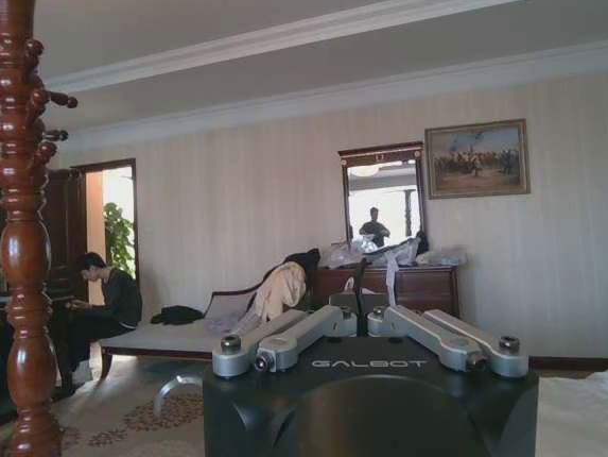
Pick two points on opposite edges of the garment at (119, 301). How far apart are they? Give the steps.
Real span ≈ 41.1 cm
Opposite edges: (102, 289), (140, 315)
Span in the image = √((140 − 102)² + (315 − 289)²) = 46 px
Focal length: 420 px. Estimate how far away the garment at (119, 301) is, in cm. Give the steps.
Depth = focal length × real span / span in the image = 420 × 41.1 / 46 = 375.3 cm
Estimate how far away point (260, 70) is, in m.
3.37
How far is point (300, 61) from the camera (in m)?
3.23
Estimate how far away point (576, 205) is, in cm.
325.4
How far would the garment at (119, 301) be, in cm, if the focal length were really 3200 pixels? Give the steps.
Depth = focal length × real span / span in the image = 3200 × 41.1 / 46 = 2859.1 cm
